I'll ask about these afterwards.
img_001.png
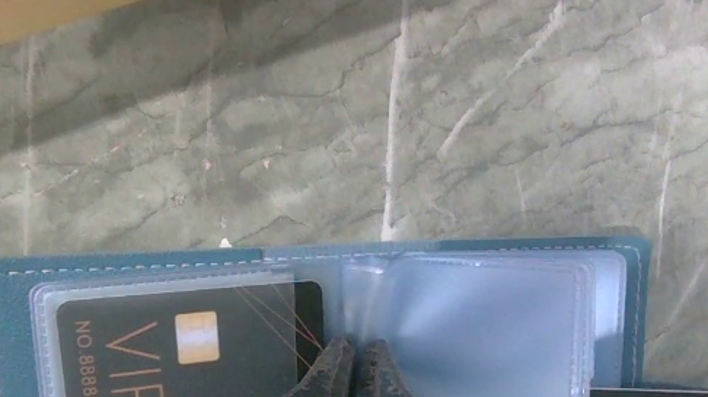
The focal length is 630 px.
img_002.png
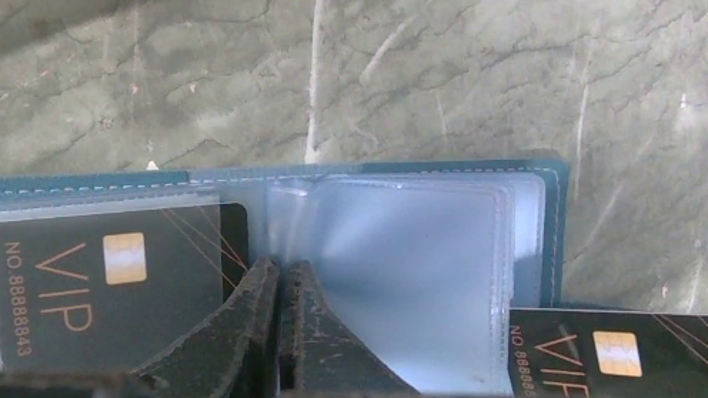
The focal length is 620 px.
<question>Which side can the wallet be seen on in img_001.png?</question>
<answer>left</answer>
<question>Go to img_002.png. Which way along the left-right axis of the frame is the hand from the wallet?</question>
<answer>right</answer>
